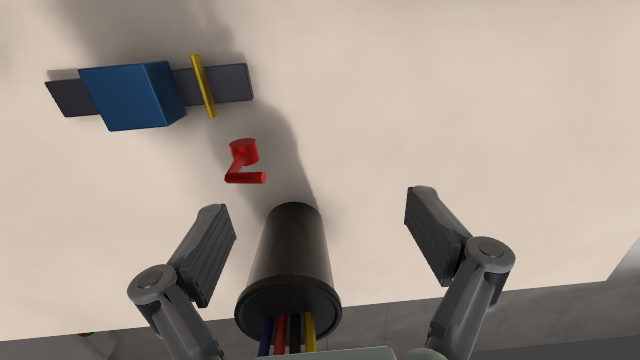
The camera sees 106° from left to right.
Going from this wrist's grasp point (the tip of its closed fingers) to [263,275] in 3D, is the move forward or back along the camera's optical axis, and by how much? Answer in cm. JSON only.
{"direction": "forward", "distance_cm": 9.3}

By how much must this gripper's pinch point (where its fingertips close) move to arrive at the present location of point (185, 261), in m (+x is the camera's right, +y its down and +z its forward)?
(-0.051, 0.014, -0.041)

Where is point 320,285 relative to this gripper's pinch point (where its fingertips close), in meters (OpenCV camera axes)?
(0.001, 0.077, 0.084)

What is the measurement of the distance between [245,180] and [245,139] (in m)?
0.072

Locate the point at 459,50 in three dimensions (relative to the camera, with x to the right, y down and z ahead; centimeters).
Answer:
(14.7, -13.6, 25.6)

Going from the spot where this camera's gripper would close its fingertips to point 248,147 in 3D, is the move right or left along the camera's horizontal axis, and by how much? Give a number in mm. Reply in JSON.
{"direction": "left", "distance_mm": 67}

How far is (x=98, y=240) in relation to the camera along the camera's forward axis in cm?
35.3

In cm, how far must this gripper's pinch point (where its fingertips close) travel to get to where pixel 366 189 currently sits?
20.9

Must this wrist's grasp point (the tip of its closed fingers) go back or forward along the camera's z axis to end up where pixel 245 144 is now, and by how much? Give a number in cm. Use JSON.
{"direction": "forward", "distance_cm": 9.9}

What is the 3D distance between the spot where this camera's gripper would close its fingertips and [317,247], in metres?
0.147

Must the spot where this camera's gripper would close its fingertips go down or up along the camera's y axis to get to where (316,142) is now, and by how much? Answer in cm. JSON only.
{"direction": "up", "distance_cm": 6.4}

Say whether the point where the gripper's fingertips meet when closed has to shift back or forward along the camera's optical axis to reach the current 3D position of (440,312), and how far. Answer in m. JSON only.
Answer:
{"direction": "back", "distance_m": 0.066}

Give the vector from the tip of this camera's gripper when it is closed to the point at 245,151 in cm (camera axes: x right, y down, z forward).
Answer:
(-7.0, -4.5, 9.7)

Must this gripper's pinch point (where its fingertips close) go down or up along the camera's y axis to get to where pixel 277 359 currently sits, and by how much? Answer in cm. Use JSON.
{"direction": "down", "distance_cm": 2.2}

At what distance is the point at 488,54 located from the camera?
0.259 metres

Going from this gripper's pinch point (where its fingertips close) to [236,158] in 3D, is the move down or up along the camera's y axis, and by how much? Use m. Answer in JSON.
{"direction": "up", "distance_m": 0.037}

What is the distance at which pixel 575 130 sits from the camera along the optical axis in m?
0.307

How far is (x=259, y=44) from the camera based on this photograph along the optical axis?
0.799 ft
